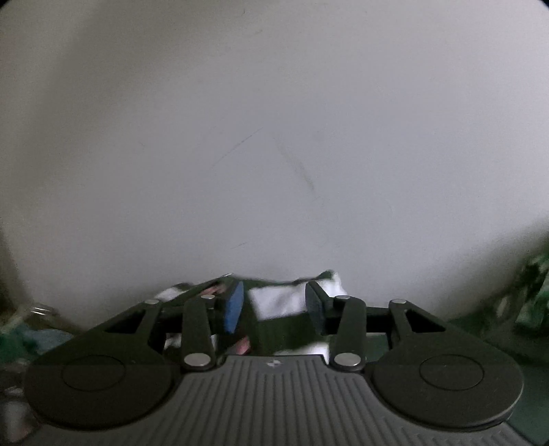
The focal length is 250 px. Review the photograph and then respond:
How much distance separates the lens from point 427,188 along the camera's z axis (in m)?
0.249

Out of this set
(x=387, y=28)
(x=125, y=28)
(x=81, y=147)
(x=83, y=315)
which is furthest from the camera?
(x=83, y=315)

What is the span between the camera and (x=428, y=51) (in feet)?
0.627

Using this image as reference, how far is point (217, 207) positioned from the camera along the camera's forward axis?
12.39 inches

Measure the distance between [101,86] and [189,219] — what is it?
251 mm

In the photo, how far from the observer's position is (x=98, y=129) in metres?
0.308

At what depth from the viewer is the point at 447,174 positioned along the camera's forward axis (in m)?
0.237

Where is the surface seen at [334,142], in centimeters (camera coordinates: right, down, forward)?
(6.4, -8.4, 25.7)

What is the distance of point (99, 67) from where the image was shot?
0.265 metres

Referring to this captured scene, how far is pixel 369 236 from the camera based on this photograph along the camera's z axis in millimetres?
284

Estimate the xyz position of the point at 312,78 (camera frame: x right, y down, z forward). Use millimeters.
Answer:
(40, -150, 235)

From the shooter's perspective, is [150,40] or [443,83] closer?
[443,83]

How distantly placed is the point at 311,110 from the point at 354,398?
0.849ft

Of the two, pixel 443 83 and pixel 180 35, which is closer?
pixel 443 83

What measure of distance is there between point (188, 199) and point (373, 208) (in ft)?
0.753

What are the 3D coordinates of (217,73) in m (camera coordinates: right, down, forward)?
(-0.064, -0.169, 0.251)

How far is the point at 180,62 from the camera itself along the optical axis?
250 mm

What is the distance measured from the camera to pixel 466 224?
9.77 inches

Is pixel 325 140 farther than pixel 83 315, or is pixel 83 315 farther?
pixel 83 315

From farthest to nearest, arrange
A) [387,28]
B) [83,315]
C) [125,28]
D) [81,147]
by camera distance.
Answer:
[83,315] > [81,147] > [125,28] > [387,28]

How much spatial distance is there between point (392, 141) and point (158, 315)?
10.28 inches

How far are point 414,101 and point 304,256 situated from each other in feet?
0.735

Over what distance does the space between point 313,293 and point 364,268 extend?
21.0 centimetres
